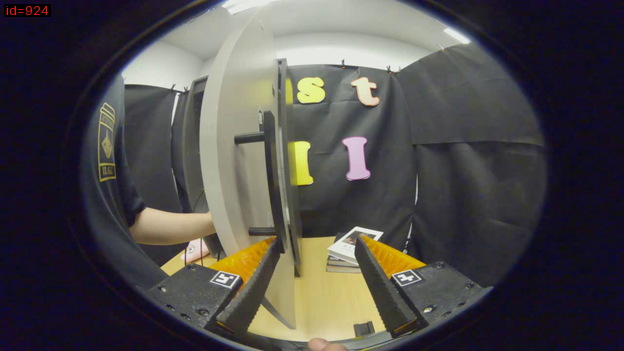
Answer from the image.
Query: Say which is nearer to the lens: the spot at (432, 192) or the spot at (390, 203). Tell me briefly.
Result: the spot at (432, 192)
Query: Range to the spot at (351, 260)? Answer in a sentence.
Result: I'd say 510 millimeters.
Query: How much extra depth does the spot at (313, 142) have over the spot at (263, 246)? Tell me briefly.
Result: Estimated 761 millimeters.
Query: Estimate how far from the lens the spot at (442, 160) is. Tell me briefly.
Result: 587 millimeters.
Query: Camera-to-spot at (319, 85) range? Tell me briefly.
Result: Close to 825 millimeters.
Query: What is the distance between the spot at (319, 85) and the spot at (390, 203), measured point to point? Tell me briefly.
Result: Straight line: 970 millimeters.
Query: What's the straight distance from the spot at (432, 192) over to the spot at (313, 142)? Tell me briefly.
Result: Close to 774 millimeters.
